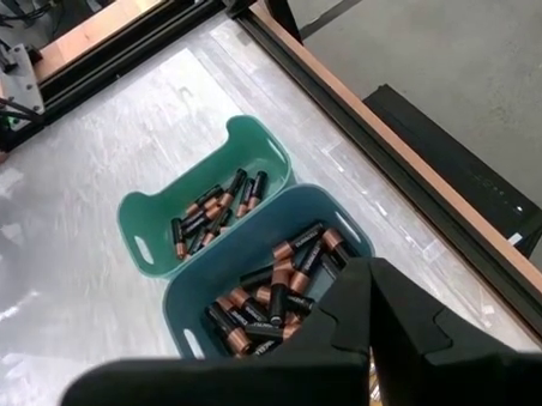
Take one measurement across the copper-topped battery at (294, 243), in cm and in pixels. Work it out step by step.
Real span ≈ 5.0 cm
Edge pixels: (273, 257), (322, 227)
Span in pixels = √((322 − 273)² + (257 − 227)²) = 57 px
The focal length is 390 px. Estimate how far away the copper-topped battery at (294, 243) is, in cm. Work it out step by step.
Depth = focal length × real span / span in pixels = 390 × 5.0 / 57 = 34.2 cm
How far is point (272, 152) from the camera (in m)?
0.37
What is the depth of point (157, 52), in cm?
54.1
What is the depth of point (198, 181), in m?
0.39
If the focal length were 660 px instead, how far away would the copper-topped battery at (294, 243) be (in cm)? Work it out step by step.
Depth = focal length × real span / span in pixels = 660 × 5.0 / 57 = 57.9 cm
